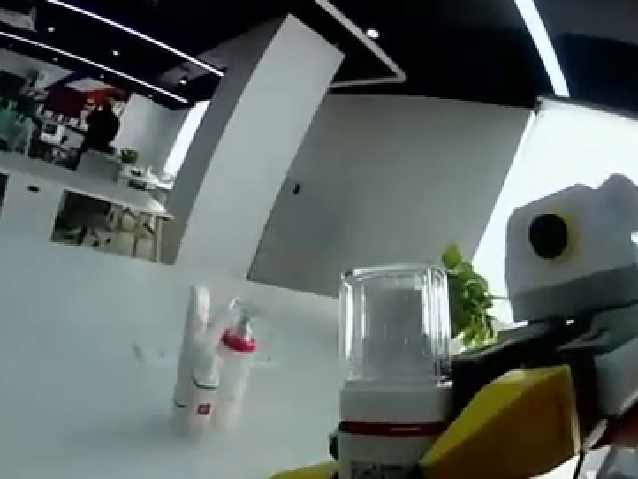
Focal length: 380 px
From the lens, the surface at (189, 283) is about one hundred two centimetres away.
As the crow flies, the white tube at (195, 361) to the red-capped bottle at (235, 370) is five centimetres.
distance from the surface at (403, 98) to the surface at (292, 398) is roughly three hundred twenty-nine centimetres
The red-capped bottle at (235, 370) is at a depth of forty-two centimetres.
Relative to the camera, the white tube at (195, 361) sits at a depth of thirty-eight centimetres.
